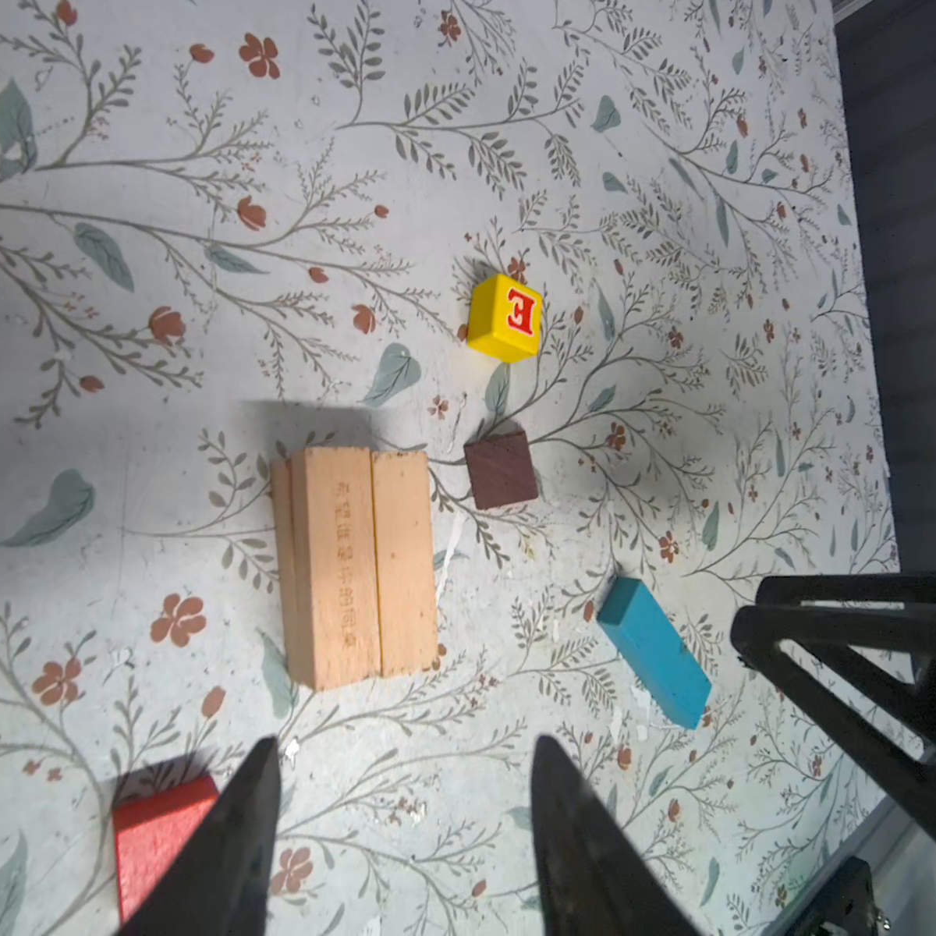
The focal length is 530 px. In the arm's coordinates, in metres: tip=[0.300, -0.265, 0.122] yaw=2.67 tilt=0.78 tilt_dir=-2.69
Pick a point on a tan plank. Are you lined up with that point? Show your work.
Tan plank: at (400, 469)
Going straight down, the gripper lands at: (238, 660)
Error right in the image ≈ 0.048 m
Error up in the image ≈ 0.063 m
Image right, in the arm's axes = (cos(yaw), sin(yaw)) = (cos(2.67), sin(2.67)) = (-0.891, 0.454)
Image up, in the arm's axes = (-sin(yaw), cos(yaw)) = (-0.454, -0.891)
Move = error right * image right + error up * image up = 0.048 * (-0.891, 0.454) + 0.063 * (-0.454, -0.891) = (-0.071, -0.034) m
New position = tip + move = (0.300, -0.265) + (-0.071, -0.034) = (0.229, -0.299) m
Distance to move = sqrt((-0.071)^2 + (-0.034)^2) = 0.079 m
Lined up (within 0.02 m)? 0.079 >= 0.02, so no
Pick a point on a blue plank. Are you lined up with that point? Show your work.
Blue plank: at (634, 622)
Going straight down, the gripper lands at: (238, 660)
Error right in the image ≈ 0.202 m
Error up in the image ≈ -0.002 m
Image right, in the arm's axes = (cos(yaw), sin(yaw)) = (cos(2.67), sin(2.67)) = (-0.891, 0.454)
Image up, in the arm's axes = (-sin(yaw), cos(yaw)) = (-0.454, -0.891)
Move = error right * image right + error up * image up = 0.202 * (-0.891, 0.454) + (-0.002) * (-0.454, -0.891) = (-0.179, 0.093) m
New position = tip + move = (0.300, -0.265) + (-0.179, 0.093) = (0.121, -0.172) m
Distance to move = sqrt((-0.179)^2 + 0.093^2) = 0.202 m
Lined up (within 0.02 m)? 0.202 >= 0.02, so no
